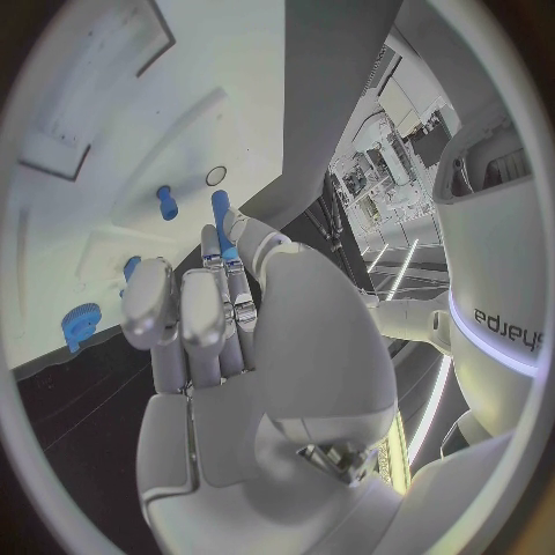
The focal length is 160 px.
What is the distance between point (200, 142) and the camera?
0.092 meters

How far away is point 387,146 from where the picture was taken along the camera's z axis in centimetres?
185.2

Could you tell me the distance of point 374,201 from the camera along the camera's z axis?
2.724 metres

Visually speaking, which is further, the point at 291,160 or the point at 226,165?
the point at 291,160

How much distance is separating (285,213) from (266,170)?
0.899 ft

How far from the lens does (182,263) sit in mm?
246

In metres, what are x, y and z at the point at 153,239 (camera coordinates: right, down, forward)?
(-0.128, -0.032, 0.139)

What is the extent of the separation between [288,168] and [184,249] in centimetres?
19.0

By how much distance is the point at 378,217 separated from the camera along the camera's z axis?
109.31 inches

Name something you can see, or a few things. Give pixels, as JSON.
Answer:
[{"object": "short blue peg", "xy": [221, 215]}, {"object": "board", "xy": [82, 104]}, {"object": "blue gear", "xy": [82, 325]}]

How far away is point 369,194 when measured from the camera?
270.8 centimetres

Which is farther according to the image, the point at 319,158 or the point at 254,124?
the point at 319,158

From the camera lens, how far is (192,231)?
0.190m

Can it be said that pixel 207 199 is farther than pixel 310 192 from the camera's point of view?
No

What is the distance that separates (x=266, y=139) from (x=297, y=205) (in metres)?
0.356

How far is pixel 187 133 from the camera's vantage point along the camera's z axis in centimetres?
7.8

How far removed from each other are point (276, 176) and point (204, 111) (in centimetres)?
16.4

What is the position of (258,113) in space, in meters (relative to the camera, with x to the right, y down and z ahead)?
(-0.011, -0.109, 0.103)
